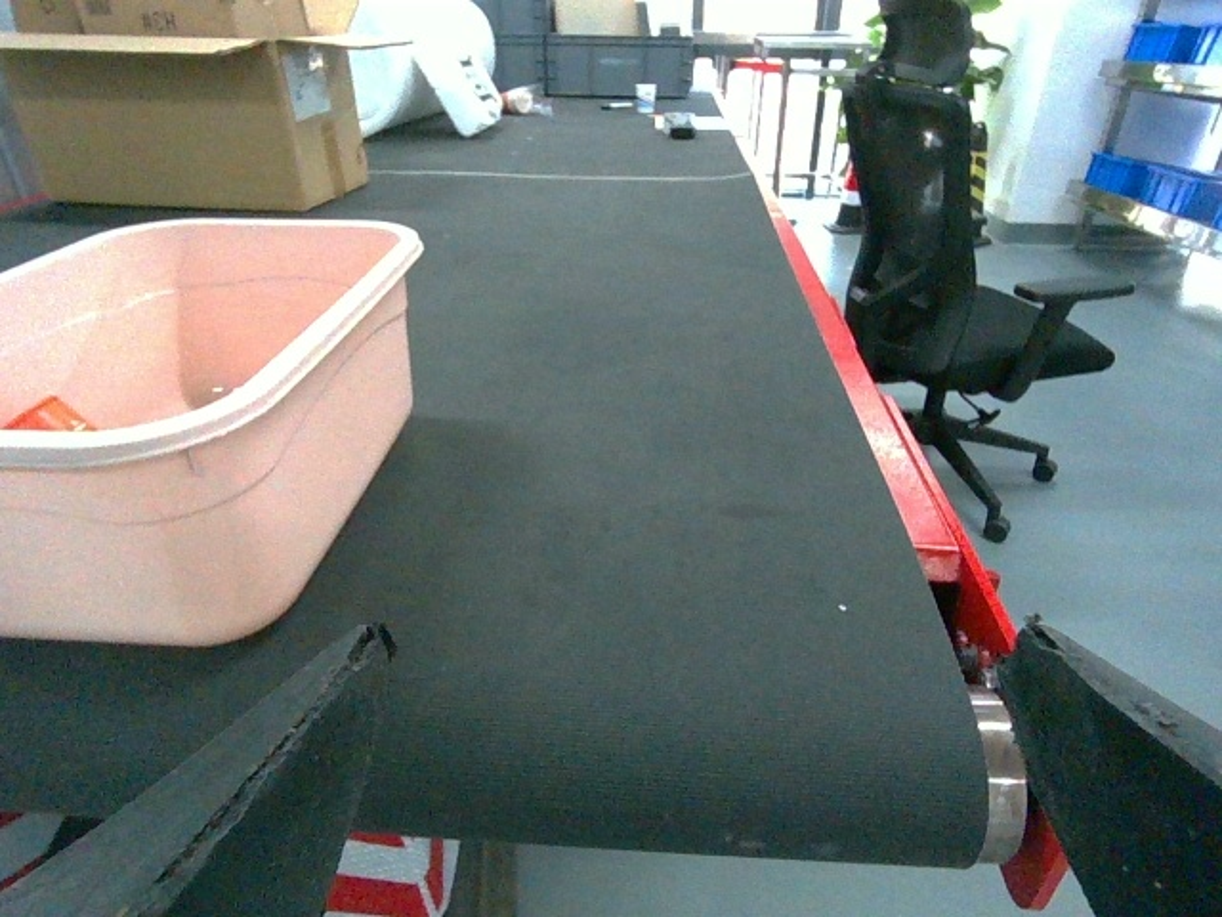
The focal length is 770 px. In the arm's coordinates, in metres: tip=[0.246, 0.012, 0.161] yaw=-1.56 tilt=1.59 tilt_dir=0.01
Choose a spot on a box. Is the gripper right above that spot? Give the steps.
Box: pixel (231, 480)
Where the gripper would land: below the image
Offset right in the image ~ -0.186 m
Offset up in the image ~ 0.215 m
Image right, in the arm's axes = (cos(yaw), sin(yaw)) = (cos(-1.56), sin(-1.56)) = (0.011, -1.000)
Image up, in the arm's axes = (-sin(yaw), cos(yaw)) = (1.000, 0.011)
Move = offset right * image right + offset up * image up = -0.186 * (0.011, -1.000) + 0.215 * (1.000, 0.011) = (0.213, 0.188) m
Goal = tip + move = (0.246, 0.012) + (0.213, 0.188) = (0.459, 0.200) m
Distance to move = sqrt(0.213**2 + 0.188**2) = 0.284 m
Lined up (within 0.02 m)? 0.284 >= 0.02, so no
